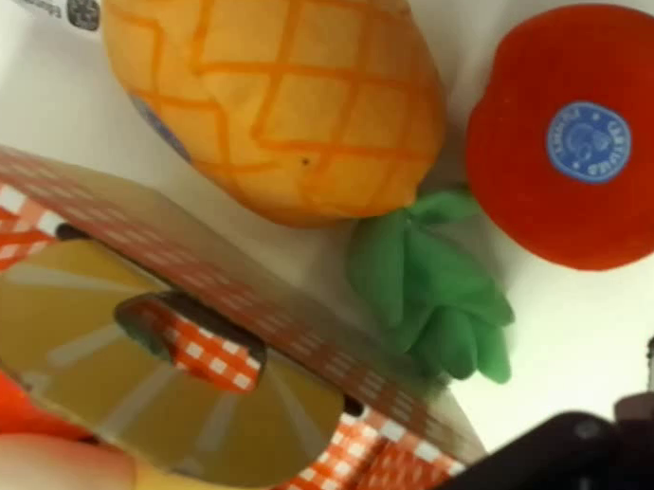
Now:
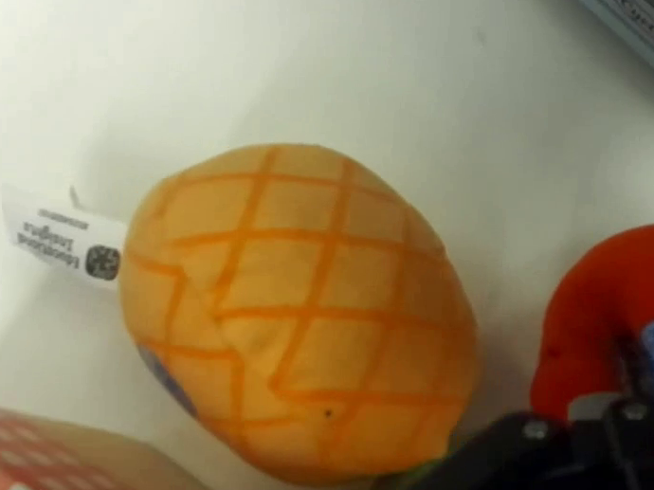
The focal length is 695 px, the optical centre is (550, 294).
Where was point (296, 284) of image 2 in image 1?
[266, 41]
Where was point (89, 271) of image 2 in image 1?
[72, 21]
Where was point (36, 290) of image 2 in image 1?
[24, 38]
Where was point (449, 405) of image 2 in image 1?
[416, 159]
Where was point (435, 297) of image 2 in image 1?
[399, 57]
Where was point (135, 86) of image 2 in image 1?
out of view
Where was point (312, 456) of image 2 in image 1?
[295, 199]
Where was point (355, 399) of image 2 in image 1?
[329, 150]
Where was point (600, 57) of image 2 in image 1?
out of view
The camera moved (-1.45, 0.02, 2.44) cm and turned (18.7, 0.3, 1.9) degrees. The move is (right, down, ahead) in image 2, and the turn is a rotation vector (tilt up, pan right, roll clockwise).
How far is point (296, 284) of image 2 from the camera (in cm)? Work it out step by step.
Same point in image 1: (266, 41)
Lens distortion: small
Corrected for the turn = (266, 41) rotated by (-18.7, -0.3, -1.9) degrees = (274, 287)
Disparity in x = 274 − 296 = -22 px
Pixels from centre = 274 − 550 = -276 px
Depth = (focal length × move right − pixels from centre × move ahead) / disparity = (695 × (-1.45) − (-276) × 2.44) / (-22) = (-1007.75 − (-673.44)) / (-22) = -334.31 / (-22) = 15.2 cm
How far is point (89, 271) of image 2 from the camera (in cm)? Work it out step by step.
Same point in image 1: (72, 21)
Lens distortion: small
Corrected for the turn = (72, 21) rotated by (-18.7, -0.3, -1.9) degrees = (93, 275)
Disparity in x = 93 − 89 = 4 px, too small to triangulate
Estimated depth ≈ 20.2 cm
